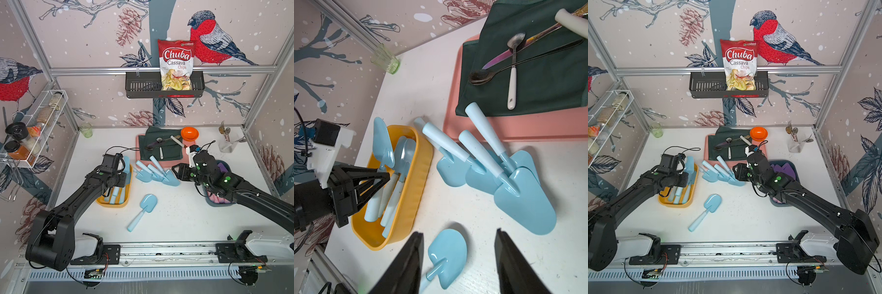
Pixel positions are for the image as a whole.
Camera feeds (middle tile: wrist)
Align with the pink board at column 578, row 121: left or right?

right

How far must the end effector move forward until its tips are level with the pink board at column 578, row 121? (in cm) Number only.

18

